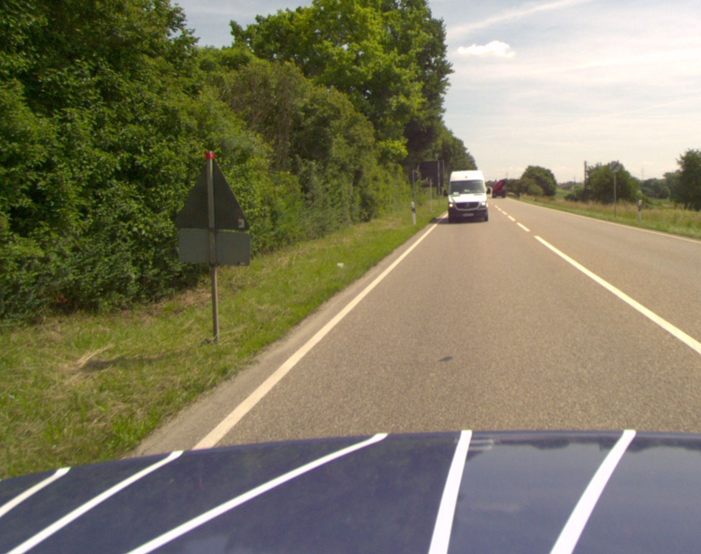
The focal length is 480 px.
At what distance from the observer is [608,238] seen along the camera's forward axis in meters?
13.8

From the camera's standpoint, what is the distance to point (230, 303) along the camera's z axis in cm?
961

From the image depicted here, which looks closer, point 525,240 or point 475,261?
point 475,261

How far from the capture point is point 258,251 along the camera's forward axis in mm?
12152

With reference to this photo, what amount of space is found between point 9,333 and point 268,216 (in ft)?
22.5

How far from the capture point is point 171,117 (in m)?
8.95

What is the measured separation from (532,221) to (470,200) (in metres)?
3.24

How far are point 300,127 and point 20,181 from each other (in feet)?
40.6

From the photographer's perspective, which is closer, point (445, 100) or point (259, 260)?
point (259, 260)

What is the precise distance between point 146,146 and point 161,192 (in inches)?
31.6

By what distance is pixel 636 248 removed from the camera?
11418 millimetres

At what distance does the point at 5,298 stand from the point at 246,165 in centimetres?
568

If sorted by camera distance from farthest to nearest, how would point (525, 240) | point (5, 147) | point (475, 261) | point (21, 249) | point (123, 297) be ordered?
point (525, 240)
point (475, 261)
point (123, 297)
point (21, 249)
point (5, 147)

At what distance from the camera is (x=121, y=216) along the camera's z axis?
829 centimetres

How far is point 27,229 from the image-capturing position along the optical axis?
717 cm

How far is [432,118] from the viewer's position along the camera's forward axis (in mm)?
42445

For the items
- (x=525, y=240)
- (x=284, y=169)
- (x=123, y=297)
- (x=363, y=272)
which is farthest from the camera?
(x=284, y=169)

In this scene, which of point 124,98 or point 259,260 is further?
point 259,260

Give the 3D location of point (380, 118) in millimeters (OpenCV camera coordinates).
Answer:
(2545, -12821, 38524)

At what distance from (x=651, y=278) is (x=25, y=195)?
923cm

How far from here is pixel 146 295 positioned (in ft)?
30.3

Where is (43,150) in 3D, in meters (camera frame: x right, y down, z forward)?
(-3.64, -1.63, 6.87)

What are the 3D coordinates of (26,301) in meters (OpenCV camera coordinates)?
(-3.68, 0.20, 7.00)
